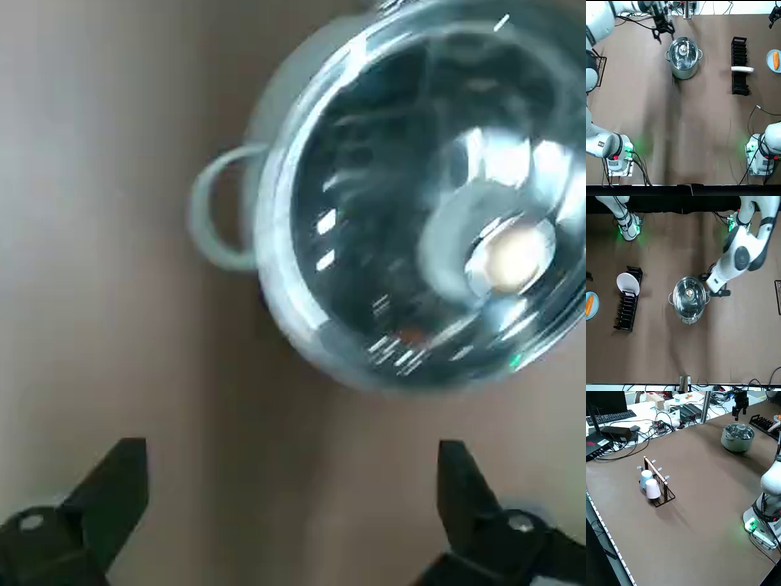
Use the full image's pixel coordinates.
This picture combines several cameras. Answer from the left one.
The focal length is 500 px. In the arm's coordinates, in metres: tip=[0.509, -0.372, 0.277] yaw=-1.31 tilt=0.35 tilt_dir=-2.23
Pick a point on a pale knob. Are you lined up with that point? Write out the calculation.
Pale knob: at (509, 256)
Going straight down, the gripper lands at: (256, 276)
Gap right in the picture ≈ 0.132 m
Gap up in the picture ≈ 0.017 m
Picture right, in the arm's axes = (cos(yaw), sin(yaw)) = (cos(-1.31), sin(-1.31)) = (0.258, -0.966)
Picture up, in the arm's axes = (-sin(yaw), cos(yaw)) = (0.966, 0.258)
Move = gap right × picture right + gap up × picture up = 0.132 × (0.258, -0.966) + 0.017 × (0.966, 0.258) = (0.050, -0.123) m
Goal = tip + move = (0.509, -0.372) + (0.050, -0.123) = (0.559, -0.495) m
Length of the move = √(0.050² + (-0.123)²) = 0.133 m
Lined up (within 0.02 m)? 0.133 ≥ 0.02, so no
